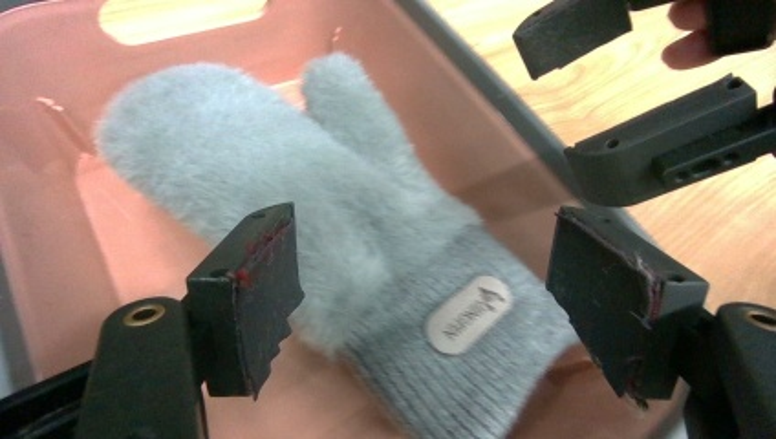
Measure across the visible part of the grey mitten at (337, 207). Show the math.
Physical size ≈ 19.5 cm
Endpoints: (180, 66), (533, 384)
Apparent size = √((533 - 180)² + (384 - 66)²) = 475 px
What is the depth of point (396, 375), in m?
0.131
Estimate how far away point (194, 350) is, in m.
0.062
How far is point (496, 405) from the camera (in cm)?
12.4
